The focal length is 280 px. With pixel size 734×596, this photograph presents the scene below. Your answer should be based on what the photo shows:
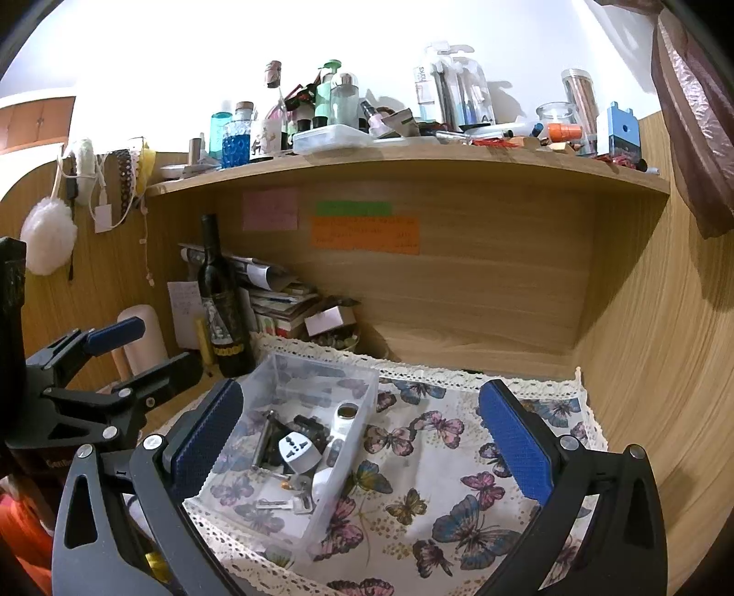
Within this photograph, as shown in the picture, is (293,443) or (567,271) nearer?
(293,443)

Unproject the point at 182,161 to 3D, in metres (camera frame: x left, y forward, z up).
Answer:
(0.372, 0.451, 0.299)

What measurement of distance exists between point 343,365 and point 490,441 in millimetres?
229

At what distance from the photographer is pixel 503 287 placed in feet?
1.453

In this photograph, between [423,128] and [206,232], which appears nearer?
[423,128]

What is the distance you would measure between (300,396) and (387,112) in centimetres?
45.7

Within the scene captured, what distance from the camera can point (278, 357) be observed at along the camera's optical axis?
0.402 meters

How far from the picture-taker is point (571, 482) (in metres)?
0.045

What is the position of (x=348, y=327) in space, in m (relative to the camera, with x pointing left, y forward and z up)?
(0.023, 0.539, -0.044)

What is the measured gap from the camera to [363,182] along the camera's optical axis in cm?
46.8

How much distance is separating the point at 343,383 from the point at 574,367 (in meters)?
0.404

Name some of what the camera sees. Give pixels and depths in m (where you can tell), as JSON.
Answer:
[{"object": "butterfly-print cloth", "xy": [441, 463], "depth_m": 0.298}, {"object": "white plug adapter", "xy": [296, 452], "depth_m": 0.266}, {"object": "clear plastic box", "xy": [367, 394]}, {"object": "metal rod", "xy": [262, 440], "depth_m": 0.310}, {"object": "dark wine bottle", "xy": [223, 298], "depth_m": 0.428}, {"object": "wooden shelf", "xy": [413, 161], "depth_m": 0.244}]

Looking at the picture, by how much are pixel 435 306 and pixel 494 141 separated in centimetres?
32.8

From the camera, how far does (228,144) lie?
1.088 ft

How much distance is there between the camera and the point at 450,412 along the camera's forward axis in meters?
0.385

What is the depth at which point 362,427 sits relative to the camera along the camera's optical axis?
0.348m

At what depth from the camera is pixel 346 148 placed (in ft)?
0.808

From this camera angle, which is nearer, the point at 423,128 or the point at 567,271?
the point at 423,128
